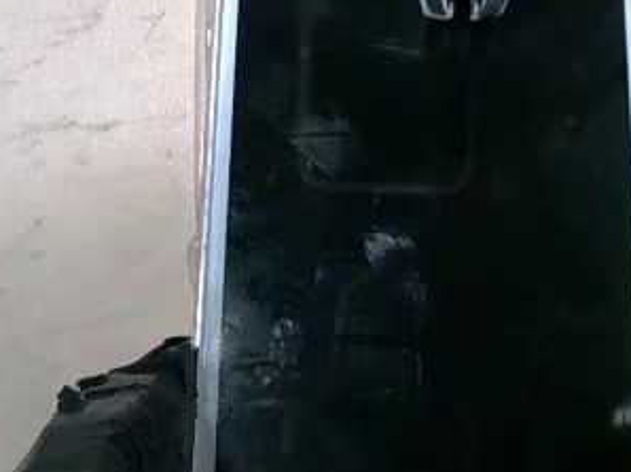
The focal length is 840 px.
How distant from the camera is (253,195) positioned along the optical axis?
0.333 ft

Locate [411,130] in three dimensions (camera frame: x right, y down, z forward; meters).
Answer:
(0.012, -0.013, 0.102)

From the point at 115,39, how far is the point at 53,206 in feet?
0.084

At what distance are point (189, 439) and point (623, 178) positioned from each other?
0.059m

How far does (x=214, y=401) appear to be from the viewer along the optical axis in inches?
3.74

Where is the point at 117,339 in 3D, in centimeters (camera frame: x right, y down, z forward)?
(-2.7, 1.5, 11.6)

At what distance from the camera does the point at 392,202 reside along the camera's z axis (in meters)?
0.100

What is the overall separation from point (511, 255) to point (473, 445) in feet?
0.074

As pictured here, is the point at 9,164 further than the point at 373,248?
Yes

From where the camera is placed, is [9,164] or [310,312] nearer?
[310,312]

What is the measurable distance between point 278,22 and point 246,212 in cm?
2.5

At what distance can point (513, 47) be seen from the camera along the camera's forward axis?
4.09 inches

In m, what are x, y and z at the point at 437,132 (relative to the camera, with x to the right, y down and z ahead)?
(0.015, -0.012, 0.101)

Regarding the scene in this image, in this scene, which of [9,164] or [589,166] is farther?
[9,164]

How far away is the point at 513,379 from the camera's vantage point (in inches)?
3.67

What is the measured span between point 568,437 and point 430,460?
0.016 metres

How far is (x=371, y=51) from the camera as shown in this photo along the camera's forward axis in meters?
0.105

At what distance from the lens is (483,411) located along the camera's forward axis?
0.303ft

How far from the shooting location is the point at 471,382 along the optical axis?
0.093 meters

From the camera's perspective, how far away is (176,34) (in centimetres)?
12.3

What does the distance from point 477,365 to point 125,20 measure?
0.071 m
